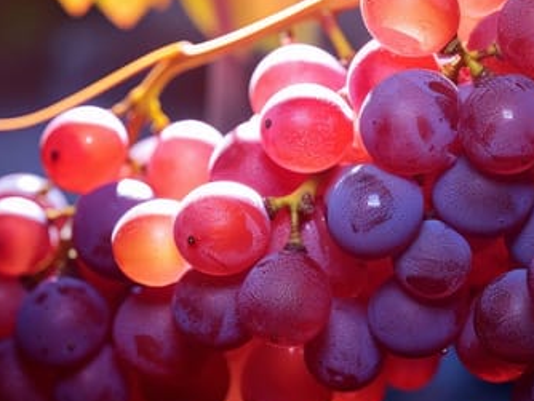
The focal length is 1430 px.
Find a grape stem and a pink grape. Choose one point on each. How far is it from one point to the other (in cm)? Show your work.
Grape stem: at (296, 206), depth ≈ 27.2 cm
Pink grape: at (410, 8), depth ≈ 26.3 cm
Difference in the image plane ≈ 4.2 cm
Depth difference = 27.2 - 26.3 = 0.9 cm
Straight-line distance = √(difference in the image plane² + depth difference²) = √(4.2² + 0.9²) = 4.3 cm
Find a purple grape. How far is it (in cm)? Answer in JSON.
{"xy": [411, 122], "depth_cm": 25.3}
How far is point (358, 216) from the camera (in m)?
0.256
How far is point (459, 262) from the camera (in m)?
0.258
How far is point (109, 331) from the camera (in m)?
0.295
